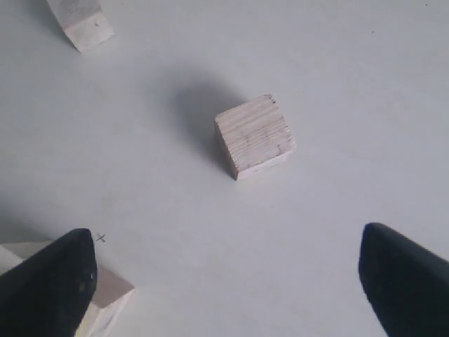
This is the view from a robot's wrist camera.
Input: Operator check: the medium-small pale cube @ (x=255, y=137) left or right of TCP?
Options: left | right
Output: right
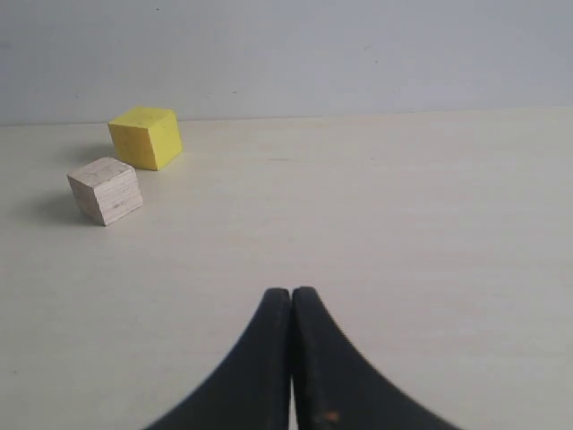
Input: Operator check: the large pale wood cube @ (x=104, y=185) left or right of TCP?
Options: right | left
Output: left
